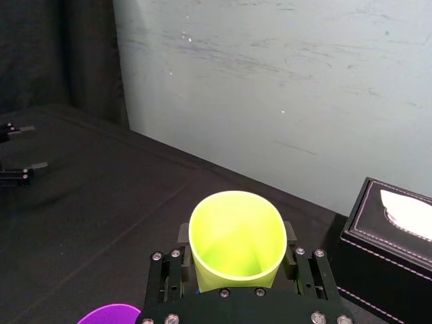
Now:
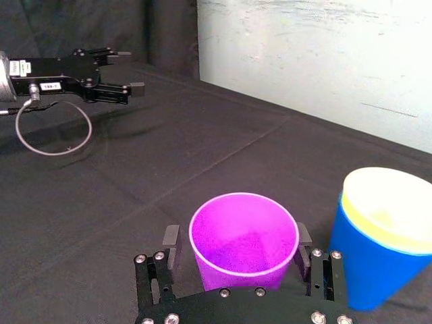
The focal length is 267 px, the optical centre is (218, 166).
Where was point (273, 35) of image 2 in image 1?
[194, 77]
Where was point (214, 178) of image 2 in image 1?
[121, 252]
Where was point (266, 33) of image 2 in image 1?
[188, 74]
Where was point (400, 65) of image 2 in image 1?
[299, 112]
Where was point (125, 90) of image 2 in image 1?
[25, 175]
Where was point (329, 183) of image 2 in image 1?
hidden
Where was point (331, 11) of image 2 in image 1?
[240, 61]
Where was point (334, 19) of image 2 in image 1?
[244, 69]
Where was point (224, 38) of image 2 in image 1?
[150, 75]
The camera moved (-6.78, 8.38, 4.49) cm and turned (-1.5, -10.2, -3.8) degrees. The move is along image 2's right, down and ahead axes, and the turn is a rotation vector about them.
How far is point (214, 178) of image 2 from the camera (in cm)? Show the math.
Match in image 1: (121, 252)
Lens distortion: small
With the camera's turn undone = (121, 252) rotated by (1.5, 10.2, 3.8) degrees = (168, 236)
Disparity in y = 236 - 178 = 58 px
Pixels from centre = 236 - 166 = 70 px
Depth = (focal length · move down - pixels from centre · move ahead) / disparity = (267 · 8.38 - 70 · 4.49) / 58 = (2237.46 - 314.3) / 58 = 1923.16 / 58 = 33.2 cm
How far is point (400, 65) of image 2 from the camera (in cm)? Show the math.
Match in image 1: (299, 112)
Lens distortion: small
With the camera's turn undone = (299, 112) rotated by (1.5, 10.2, 3.8) degrees = (359, 108)
Disparity in y = 108 - 65 = 43 px
Pixels from centre = 108 - 166 = -58 px
Depth = (focal length · move down - pixels from centre · move ahead) / disparity = (267 · 8.38 - (-58) · 4.49) / 43 = (2237.46 - (-260.42)) / 43 = 2497.88 / 43 = 58.1 cm
